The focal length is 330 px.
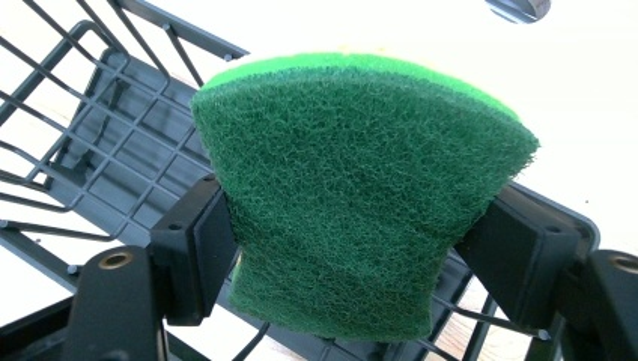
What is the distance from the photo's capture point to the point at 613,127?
217mm

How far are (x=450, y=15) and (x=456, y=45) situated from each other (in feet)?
0.087

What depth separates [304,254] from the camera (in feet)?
0.271

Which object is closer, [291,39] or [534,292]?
[534,292]

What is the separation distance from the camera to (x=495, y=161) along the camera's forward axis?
6.8cm

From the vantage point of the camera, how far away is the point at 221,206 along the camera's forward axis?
7.9 cm

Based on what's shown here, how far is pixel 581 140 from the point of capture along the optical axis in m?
0.214

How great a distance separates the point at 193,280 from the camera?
6.8 cm

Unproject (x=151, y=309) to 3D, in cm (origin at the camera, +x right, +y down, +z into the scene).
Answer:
(-2.7, 2.1, 5.2)

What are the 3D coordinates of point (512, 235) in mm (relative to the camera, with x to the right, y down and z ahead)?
(43, 12, 72)

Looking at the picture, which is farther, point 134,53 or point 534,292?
point 134,53

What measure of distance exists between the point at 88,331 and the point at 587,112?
0.937 ft

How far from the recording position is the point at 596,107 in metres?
0.222

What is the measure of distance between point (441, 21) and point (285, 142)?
22.5 cm

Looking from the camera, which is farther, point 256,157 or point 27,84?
point 27,84

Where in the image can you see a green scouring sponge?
[361,197]

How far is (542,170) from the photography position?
208mm
